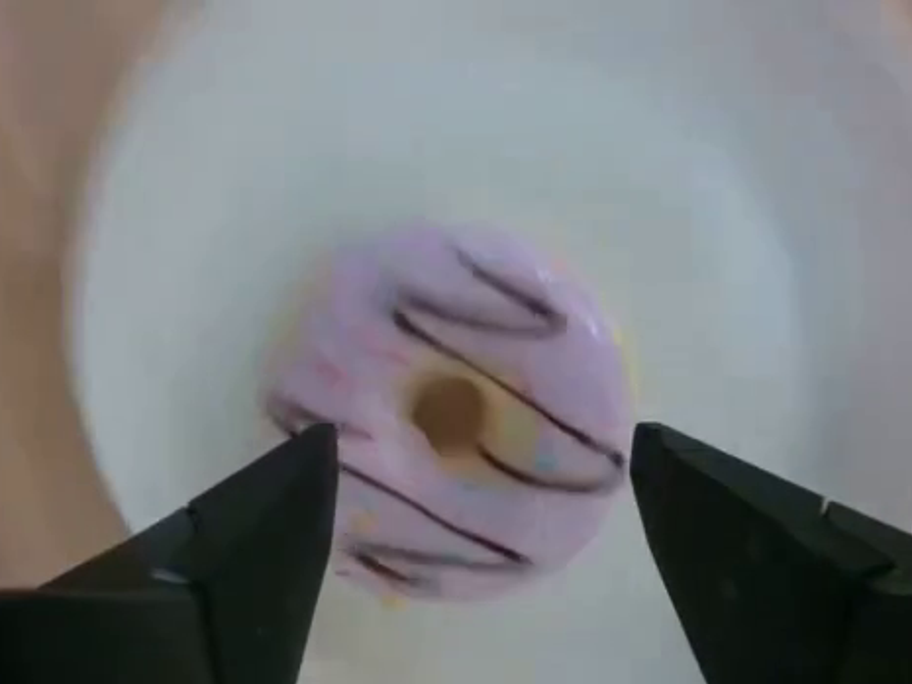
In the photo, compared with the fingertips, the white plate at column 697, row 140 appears higher.
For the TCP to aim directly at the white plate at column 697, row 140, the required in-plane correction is 2 inches to the right and 2 inches up.
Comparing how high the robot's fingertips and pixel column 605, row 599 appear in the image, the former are higher.
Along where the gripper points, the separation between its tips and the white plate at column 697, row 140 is 3 inches.
